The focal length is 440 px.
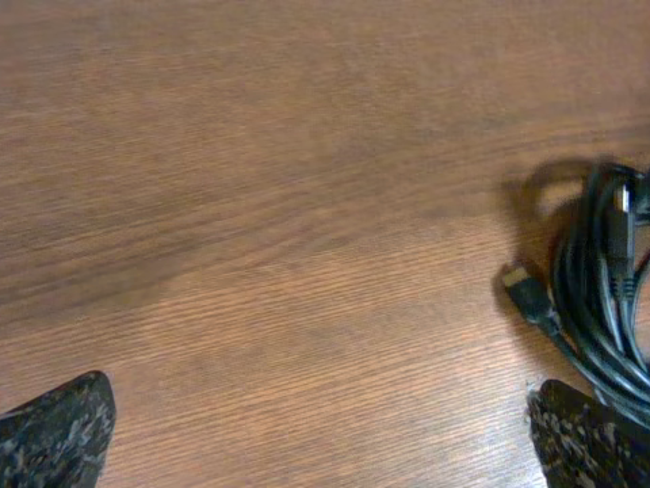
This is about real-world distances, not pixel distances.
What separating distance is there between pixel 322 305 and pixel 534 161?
14.0 cm

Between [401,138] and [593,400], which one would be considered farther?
[401,138]

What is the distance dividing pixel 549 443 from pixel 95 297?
18.6 cm

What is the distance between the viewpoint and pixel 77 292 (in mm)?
198

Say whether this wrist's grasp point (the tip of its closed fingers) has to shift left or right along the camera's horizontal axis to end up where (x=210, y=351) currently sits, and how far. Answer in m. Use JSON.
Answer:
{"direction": "left", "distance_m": 0.052}

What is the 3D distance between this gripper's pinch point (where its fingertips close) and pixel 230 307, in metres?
0.118

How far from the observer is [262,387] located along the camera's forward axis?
0.198 m

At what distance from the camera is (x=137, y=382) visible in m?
0.193

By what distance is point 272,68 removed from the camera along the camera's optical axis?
23.2 cm

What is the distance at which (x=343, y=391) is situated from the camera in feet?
0.661

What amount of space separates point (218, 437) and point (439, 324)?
0.113 meters

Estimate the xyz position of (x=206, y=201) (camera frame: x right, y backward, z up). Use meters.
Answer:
(-0.057, -0.213, 0.021)

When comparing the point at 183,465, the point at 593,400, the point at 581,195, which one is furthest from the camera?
the point at 581,195

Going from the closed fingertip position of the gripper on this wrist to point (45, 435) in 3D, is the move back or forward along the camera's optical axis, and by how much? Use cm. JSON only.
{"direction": "back", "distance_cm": 2.4}

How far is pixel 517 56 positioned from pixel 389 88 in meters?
0.082

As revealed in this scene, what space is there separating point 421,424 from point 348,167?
129 millimetres

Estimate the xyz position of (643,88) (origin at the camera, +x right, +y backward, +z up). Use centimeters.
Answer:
(19.0, -25.6, 9.3)

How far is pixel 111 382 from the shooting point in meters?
0.192

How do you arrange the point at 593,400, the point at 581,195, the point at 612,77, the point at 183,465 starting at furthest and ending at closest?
the point at 612,77, the point at 581,195, the point at 183,465, the point at 593,400

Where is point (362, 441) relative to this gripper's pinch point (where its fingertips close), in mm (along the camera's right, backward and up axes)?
(16, -103, -55)

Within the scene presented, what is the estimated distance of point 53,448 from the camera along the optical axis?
7.4 cm

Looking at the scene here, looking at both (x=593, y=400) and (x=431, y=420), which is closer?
(x=593, y=400)

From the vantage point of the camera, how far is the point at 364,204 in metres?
0.222

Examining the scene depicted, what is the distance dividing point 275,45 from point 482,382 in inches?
7.98

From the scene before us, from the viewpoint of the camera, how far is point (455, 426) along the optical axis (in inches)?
8.02

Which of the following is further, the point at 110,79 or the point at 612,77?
the point at 612,77

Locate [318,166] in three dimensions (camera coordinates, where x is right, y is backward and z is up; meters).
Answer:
(-0.003, -0.223, 0.039)
